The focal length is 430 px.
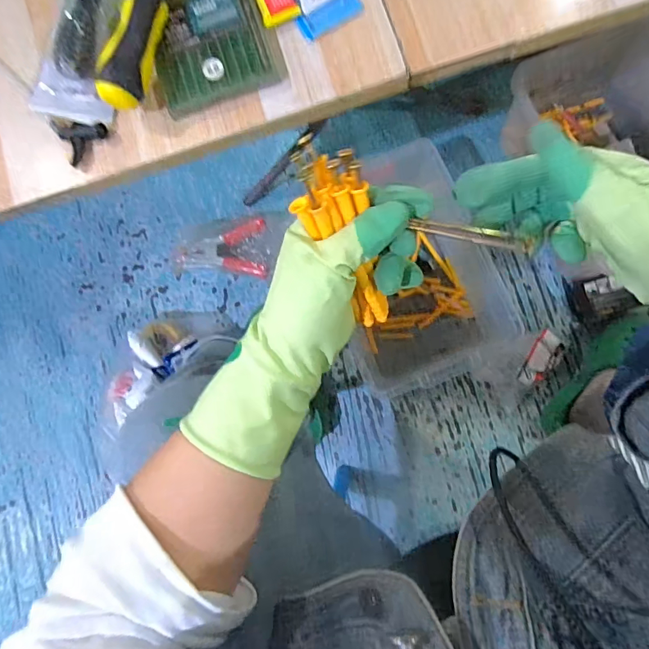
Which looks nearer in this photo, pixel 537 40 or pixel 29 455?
pixel 537 40

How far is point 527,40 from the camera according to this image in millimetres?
303

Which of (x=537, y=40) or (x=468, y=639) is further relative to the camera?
(x=537, y=40)

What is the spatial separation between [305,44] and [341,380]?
542 millimetres

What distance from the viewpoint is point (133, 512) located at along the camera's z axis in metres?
0.244

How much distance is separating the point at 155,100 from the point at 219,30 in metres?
0.070

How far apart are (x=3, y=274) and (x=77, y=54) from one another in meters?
0.724

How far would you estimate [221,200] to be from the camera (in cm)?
83.2

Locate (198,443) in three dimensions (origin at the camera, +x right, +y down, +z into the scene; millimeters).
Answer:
(-72, 69, 254)

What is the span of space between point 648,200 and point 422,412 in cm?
57.2

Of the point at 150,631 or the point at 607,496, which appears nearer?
the point at 150,631

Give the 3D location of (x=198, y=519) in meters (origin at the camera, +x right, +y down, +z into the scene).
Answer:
(-0.069, 0.107, 0.244)

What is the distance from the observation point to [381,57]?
31.1 cm

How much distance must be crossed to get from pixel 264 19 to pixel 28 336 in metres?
0.788

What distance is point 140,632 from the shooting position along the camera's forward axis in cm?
22.7

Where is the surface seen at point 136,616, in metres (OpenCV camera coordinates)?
(-0.094, 0.147, 0.226)

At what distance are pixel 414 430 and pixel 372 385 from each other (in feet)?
0.337

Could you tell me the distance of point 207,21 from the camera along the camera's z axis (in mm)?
316

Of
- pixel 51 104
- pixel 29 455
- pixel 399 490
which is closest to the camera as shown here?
pixel 51 104

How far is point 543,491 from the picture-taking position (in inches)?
12.84

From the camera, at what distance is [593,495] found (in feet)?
1.035

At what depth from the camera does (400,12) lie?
1.026 feet

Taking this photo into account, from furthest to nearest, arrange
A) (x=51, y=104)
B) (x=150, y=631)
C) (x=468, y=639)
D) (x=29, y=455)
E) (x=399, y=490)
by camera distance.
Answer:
1. (x=29, y=455)
2. (x=399, y=490)
3. (x=51, y=104)
4. (x=150, y=631)
5. (x=468, y=639)
